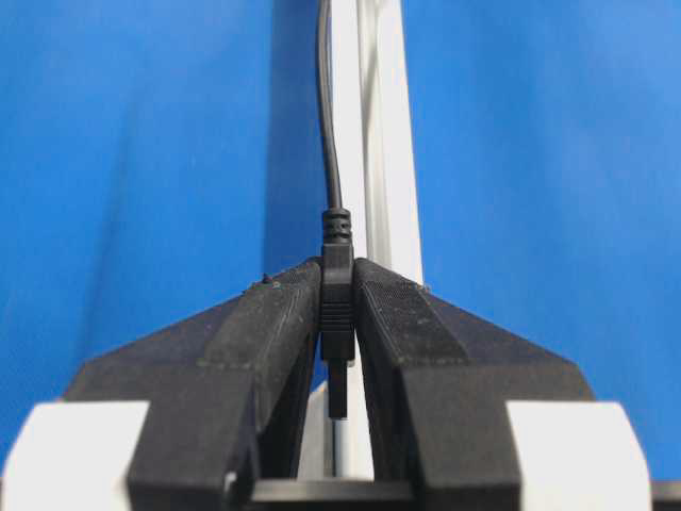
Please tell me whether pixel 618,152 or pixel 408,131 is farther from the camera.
pixel 618,152
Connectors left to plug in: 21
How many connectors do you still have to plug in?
I still have 21 connectors to plug in.
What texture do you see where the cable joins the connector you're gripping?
Raised ridges
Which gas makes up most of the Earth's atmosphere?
Nitrogen
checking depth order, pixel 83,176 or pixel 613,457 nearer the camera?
pixel 613,457
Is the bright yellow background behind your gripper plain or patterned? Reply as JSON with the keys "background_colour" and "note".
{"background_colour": "blue", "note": "The background is not yellow; it is a mostly plain blue."}
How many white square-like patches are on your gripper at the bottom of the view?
Two patches
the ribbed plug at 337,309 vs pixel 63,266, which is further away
pixel 63,266
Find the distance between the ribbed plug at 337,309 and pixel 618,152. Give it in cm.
20.6
